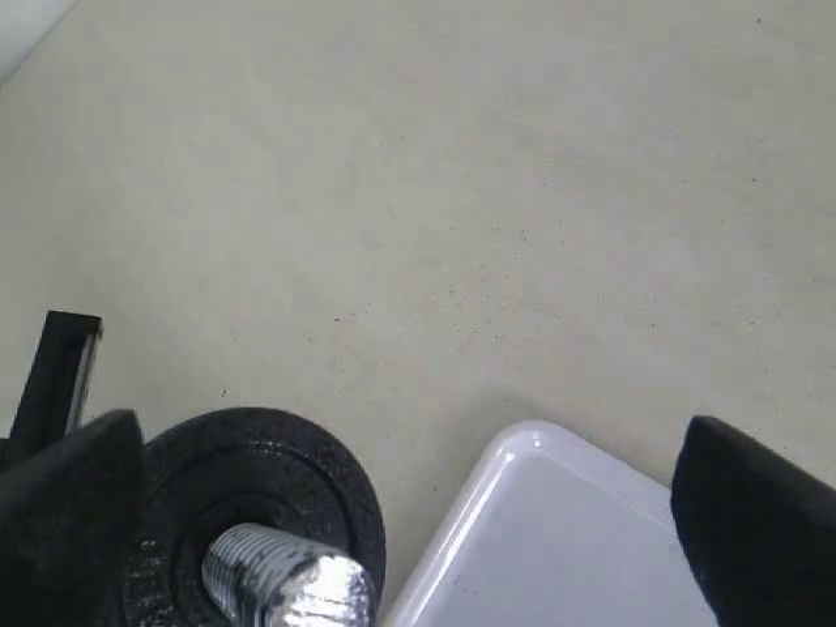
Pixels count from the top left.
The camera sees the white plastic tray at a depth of 34.2 centimetres.
